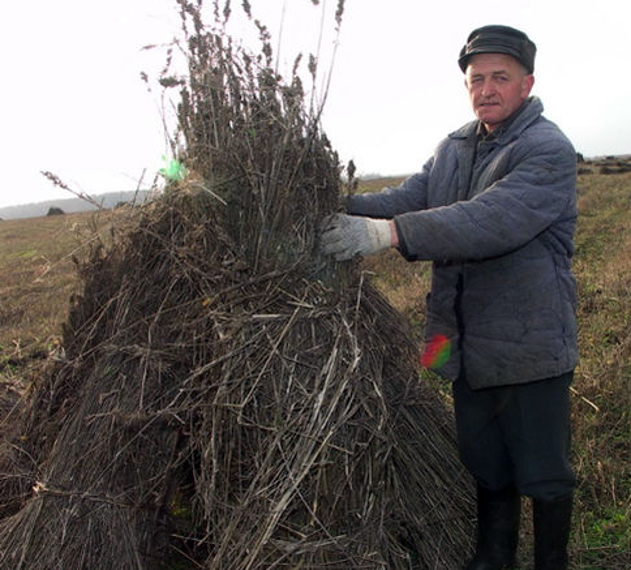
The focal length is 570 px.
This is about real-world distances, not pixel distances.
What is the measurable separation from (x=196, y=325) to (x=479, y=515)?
167 cm

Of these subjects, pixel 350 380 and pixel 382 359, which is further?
pixel 382 359

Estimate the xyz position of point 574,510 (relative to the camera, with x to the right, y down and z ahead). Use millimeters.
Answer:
(1404, 1225, 3100)

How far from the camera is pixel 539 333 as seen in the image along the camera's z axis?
2.43 meters

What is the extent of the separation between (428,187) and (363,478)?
4.94 ft

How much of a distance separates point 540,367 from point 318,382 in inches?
37.8

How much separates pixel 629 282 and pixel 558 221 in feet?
16.4

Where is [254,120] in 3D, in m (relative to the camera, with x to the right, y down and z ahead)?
(-0.26, -0.71, 2.52)

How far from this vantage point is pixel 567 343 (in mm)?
2452

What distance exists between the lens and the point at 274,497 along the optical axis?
208cm

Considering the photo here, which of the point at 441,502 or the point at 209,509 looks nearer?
the point at 209,509

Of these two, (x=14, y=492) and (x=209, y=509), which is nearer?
(x=209, y=509)

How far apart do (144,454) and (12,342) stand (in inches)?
196

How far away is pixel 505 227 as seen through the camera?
2.24 m

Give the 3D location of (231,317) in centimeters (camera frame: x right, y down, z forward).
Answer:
(-34, 13, 231)

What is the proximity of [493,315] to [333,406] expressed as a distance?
0.85 meters

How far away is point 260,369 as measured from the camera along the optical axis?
2222mm

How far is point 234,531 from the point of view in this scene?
6.82 ft

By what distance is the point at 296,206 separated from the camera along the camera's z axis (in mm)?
2450

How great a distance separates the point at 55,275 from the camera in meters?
12.0

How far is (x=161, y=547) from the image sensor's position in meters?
2.53
